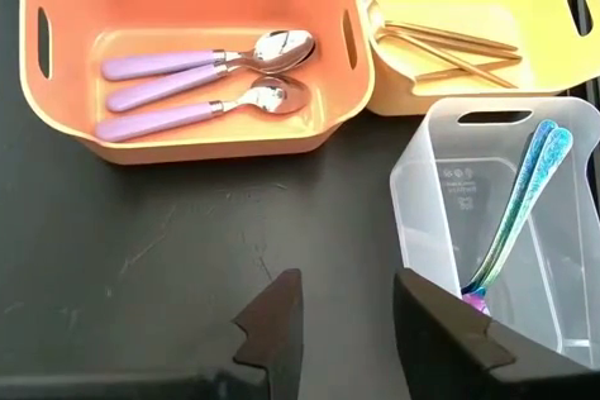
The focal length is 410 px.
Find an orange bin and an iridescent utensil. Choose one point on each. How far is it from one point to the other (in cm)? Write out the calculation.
Orange bin: at (98, 31), depth ≈ 31.1 cm
Iridescent utensil: at (551, 144), depth ≈ 30.4 cm
Offset across the image ≈ 35.3 cm
Depth offset = 31.1 - 30.4 = 0.7 cm
Total distance = sqrt(offset across the image^2 + depth offset^2) = sqrt(35.3^2 + 0.7^2) = 35.3 cm
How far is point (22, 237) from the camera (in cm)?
27.6
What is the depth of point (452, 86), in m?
0.36
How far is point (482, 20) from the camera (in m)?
0.39
